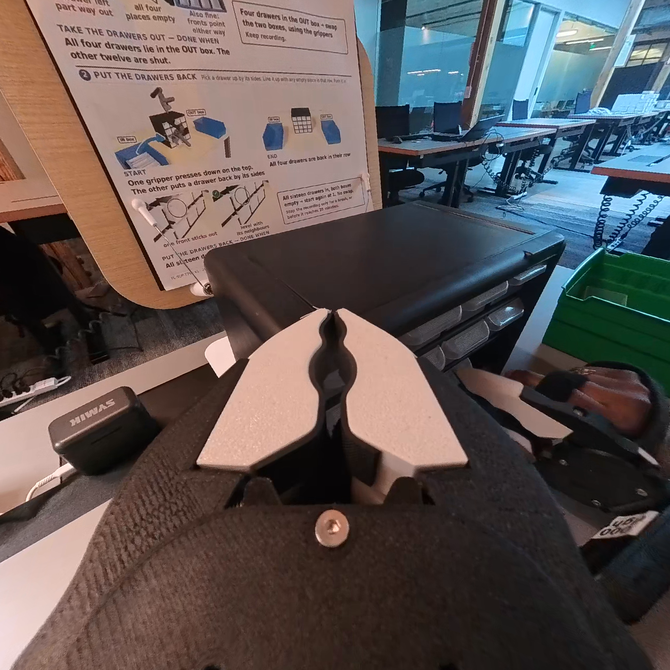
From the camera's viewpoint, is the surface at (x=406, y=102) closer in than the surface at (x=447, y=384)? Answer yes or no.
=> no
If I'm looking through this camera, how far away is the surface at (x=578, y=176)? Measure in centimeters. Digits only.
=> 451.2
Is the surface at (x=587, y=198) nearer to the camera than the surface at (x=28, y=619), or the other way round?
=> surface at (x=28, y=619)
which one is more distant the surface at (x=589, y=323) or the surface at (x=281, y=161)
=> surface at (x=589, y=323)
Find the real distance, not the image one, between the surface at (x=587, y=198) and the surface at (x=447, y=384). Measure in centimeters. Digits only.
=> 501.2
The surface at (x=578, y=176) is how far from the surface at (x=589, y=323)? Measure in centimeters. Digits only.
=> 600.1
